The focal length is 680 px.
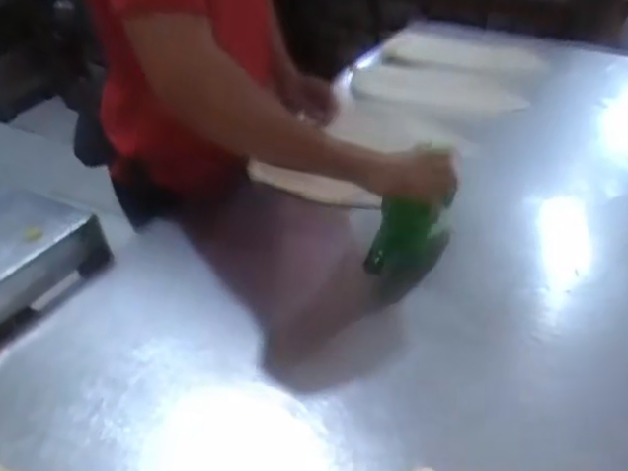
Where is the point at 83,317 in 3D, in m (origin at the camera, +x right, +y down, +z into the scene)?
(-0.322, 0.118, 1.036)

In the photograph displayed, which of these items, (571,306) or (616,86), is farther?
(616,86)

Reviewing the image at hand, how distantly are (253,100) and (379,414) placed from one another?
1.420 ft

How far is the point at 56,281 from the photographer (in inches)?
41.33

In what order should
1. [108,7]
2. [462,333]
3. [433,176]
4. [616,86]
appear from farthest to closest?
[616,86] > [433,176] > [108,7] > [462,333]

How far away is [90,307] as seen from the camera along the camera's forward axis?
1.04 m

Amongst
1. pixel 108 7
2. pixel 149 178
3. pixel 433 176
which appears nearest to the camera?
pixel 108 7

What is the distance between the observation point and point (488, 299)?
900mm

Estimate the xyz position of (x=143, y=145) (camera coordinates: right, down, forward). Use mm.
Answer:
(-264, -142, 1147)

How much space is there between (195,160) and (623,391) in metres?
0.74

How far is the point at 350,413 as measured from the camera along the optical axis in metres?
0.78

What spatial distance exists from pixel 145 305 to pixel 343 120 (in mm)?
631

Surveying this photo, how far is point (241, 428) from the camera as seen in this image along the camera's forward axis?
804mm

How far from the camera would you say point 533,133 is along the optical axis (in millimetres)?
1364

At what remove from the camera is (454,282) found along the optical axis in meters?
0.93

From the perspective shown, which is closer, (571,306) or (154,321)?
(571,306)

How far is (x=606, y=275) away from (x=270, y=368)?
19.15 inches

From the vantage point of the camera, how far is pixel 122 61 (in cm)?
101.7

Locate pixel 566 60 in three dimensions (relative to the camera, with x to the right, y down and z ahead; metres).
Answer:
(0.484, -0.337, 1.255)

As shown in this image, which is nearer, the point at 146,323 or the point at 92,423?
the point at 92,423

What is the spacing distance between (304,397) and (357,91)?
72.2cm

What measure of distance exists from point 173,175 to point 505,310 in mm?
603

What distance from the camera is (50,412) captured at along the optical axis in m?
0.90
